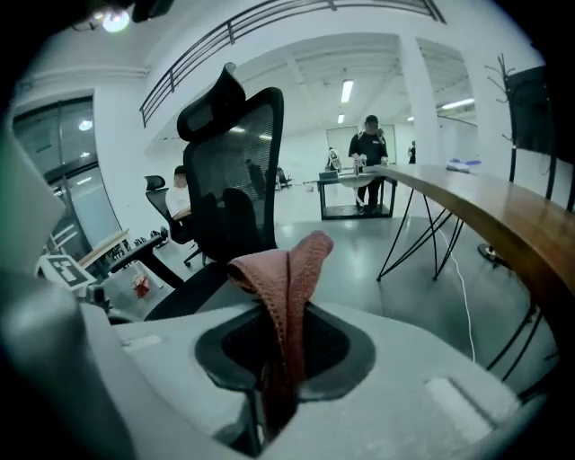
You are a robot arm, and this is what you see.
Guess how far point (309,281) is from the lens. (in inches)
3.6
Report the depth difference of point (400,137) with respect to point (263,142). (in inches)
141.4
How far off is point (251,210) from whoever took this picture? (in inches)
14.3
What's the as-the-crow-flies distance from point (199,152) to point (309,281)? (in inches)
22.4
Ranking point (203,285) and point (226,185) by distance from the camera, which comes out farther?
point (203,285)
How far are point (400,137) and point (251,210) from each other? (in inches)
270.4
i need the depth for point (199,152)
(in inches)
16.0
How far is point (226,185) to point (203,285)? (in inches)
16.1
